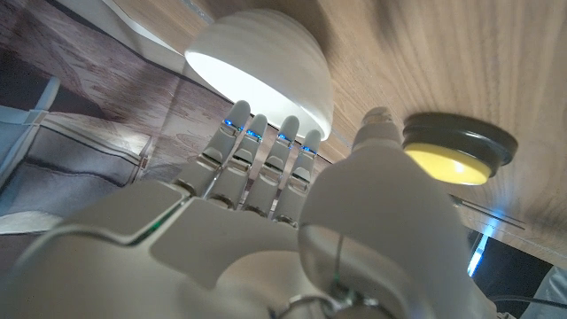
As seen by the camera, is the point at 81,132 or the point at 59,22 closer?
the point at 59,22

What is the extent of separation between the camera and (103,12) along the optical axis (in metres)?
0.32

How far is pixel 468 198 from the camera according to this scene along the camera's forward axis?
0.36 metres

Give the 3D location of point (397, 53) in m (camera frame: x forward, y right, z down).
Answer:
(0.137, 0.082, -0.071)

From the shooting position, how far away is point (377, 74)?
168mm

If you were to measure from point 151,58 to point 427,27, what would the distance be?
0.48m

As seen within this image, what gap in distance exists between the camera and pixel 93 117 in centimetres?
36.5

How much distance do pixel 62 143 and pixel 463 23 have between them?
0.53 m

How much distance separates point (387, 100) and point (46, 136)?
1.679 feet

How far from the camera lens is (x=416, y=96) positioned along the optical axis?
0.17m

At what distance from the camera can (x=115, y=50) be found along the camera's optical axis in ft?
1.15

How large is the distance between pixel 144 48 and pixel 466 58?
500 mm

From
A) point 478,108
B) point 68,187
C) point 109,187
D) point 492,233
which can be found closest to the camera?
point 478,108

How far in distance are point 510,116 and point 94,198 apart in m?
0.61

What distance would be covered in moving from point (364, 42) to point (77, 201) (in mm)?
542

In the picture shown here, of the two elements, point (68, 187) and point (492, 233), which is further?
point (492, 233)

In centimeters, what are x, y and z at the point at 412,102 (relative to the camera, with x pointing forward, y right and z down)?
(18.0, 12.2, -5.2)

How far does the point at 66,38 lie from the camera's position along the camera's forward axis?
291 millimetres

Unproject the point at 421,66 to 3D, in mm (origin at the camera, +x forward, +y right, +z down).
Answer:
(137, 99, -63)

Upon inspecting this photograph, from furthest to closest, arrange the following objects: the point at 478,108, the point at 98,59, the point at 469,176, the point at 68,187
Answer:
the point at 68,187
the point at 98,59
the point at 469,176
the point at 478,108

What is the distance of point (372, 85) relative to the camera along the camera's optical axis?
0.18m

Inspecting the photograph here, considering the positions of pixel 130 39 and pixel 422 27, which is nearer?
pixel 422 27

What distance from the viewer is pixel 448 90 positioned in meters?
0.14
